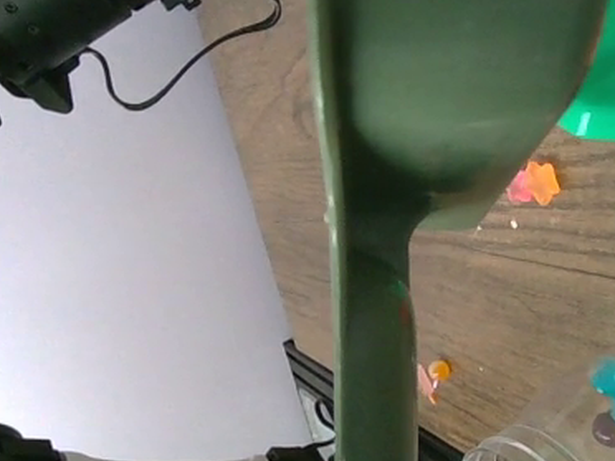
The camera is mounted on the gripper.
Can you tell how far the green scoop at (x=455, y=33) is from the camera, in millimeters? The camera is 65mm from the green scoop at (x=455, y=33).
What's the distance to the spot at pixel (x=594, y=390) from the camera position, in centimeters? Somewhere near 21cm.
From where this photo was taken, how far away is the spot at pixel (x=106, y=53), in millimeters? Somewhere near 772mm.
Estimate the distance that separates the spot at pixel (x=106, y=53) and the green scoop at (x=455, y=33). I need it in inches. Straight line: 30in.
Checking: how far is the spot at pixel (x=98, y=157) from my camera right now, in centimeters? I'd estimate 78cm.
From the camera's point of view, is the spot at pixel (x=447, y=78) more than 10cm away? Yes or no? No.
